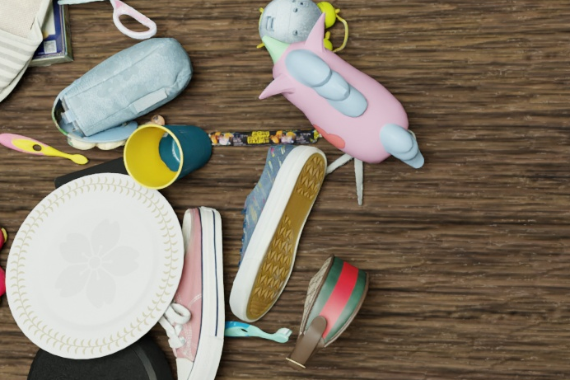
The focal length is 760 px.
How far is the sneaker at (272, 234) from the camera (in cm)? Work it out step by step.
Opposite edges: (304, 146), (243, 321)
Physical size across the line of sight: about 23.5 cm
Size in pixels = sqrt((304 - 243)^2 + (321 - 146)^2) = 185 px
Depth = focal length * physical size / size in pixels = 760 * 23.5 / 185 = 96.5 cm
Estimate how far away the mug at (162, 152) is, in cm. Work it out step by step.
Opposite edges: (123, 153), (211, 153)
Physical size across the line of sight: about 11.1 cm
Size in pixels = 211 - 123 = 88 px
Depth = focal length * physical size / size in pixels = 760 * 11.1 / 88 = 95.9 cm
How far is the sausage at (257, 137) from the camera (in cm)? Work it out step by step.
Opposite edges: (209, 138), (321, 136)
Physical size across the line of sight: about 14.7 cm
Size in pixels = sqrt((321 - 209)^2 + (138 - 136)^2) = 112 px
Depth = focal length * physical size / size in pixels = 760 * 14.7 / 112 = 99.8 cm
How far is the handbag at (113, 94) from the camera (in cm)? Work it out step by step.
Opposite edges: (67, 140), (184, 49)
Physical size across the line of sight: about 19.2 cm
Size in pixels = sqrt((184 - 67)^2 + (140 - 49)^2) = 148 px
Depth = focal length * physical size / size in pixels = 760 * 19.2 / 148 = 98.6 cm
